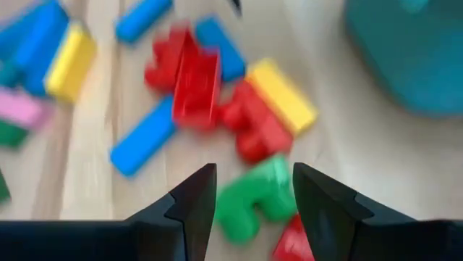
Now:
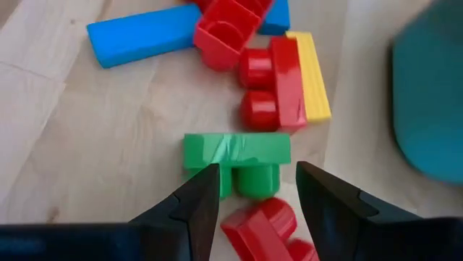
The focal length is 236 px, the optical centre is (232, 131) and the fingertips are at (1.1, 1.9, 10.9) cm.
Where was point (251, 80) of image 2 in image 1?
[232, 126]
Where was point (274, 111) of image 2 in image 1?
[262, 140]
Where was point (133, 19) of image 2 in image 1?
[134, 132]
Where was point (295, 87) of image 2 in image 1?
[269, 111]
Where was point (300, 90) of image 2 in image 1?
[276, 111]
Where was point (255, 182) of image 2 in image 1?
[275, 207]
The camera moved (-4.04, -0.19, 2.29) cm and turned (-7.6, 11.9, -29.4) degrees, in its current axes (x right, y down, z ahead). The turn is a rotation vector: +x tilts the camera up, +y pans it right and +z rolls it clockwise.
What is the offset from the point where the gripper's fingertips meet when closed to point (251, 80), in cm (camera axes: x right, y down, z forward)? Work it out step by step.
In image 1: (232, 126)
Lens distortion: small
With the camera's turn undone = (232, 126) rotated by (7.6, -11.9, 29.4) degrees = (195, 83)
Disparity in x = 195 - 251 = -56 px
Pixels from centre = 195 - 232 = -37 px
Depth = (focal length · move right - pixels from centre · move ahead) / disparity = (236 · (-4.04) - (-37) · 2.29) / (-56) = (-953.44 - (-84.73)) / (-56) = -868.71 / (-56) = 15.5 cm
Right of the camera = (x - centre x) · depth / focal length = (251 - 232) · 15.5 / 236 = 1.2 cm
Down from the camera = (y - centre y) · depth / focal length = (80 - 131) · 15.5 / 236 = -3.3 cm
Offset = (right, down, depth) - fingertips = (1.2, -3.3, 15.5) - (1.1, 1.9, 10.9) = (0.1, -5.2, 4.6) cm
Would closing now pinch that exact spot? no
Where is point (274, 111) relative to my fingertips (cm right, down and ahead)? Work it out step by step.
In image 1: (262, 140)
Lens distortion: small
With the camera's turn undone = (262, 140) rotated by (7.6, -11.9, 29.4) degrees = (214, 111)
Disparity in x = 214 - 274 = -60 px
Pixels from centre = 214 - 232 = -18 px
Depth = (focal length · move right - pixels from centre · move ahead) / disparity = (236 · (-4.04) - (-18) · 2.29) / (-60) = (-953.44 - (-41.22)) / (-60) = -912.22 / (-60) = 15.2 cm
Right of the camera = (x - centre x) · depth / focal length = (274 - 232) · 15.2 / 236 = 2.7 cm
Down from the camera = (y - centre y) · depth / focal length = (111 - 131) · 15.2 / 236 = -1.3 cm
Offset = (right, down, depth) - fingertips = (2.7, -1.3, 15.2) - (1.1, 1.9, 10.9) = (1.6, -3.2, 4.3) cm
Would closing now pinch that exact spot? no
